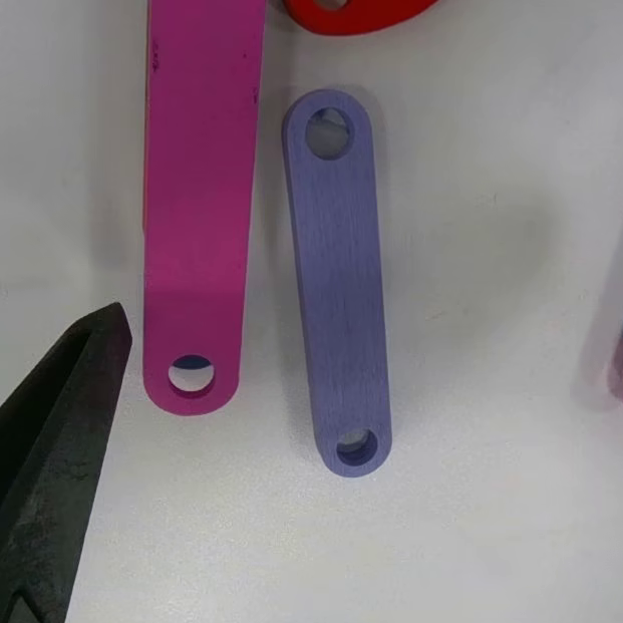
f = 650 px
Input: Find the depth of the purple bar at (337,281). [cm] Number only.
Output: 14.0
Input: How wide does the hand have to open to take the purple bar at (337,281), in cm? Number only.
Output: 1.9
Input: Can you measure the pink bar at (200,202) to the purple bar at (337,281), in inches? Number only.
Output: 1.3
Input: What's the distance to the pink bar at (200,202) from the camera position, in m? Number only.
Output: 0.122
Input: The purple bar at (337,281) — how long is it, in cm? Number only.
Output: 8.7
